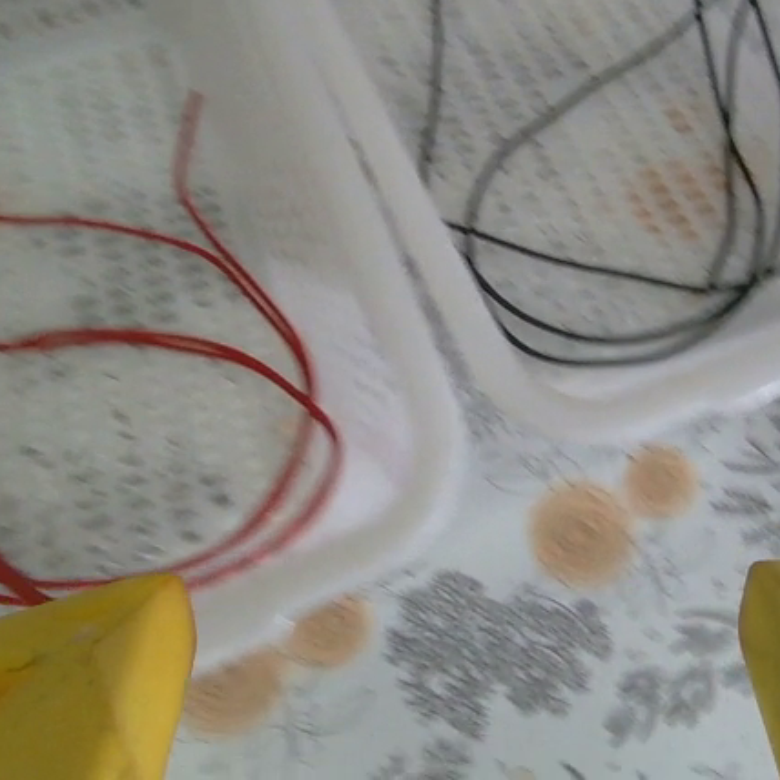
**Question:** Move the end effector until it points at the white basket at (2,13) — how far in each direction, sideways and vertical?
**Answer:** 222 mm left, 67 mm up

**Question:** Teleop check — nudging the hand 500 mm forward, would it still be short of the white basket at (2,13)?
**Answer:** no

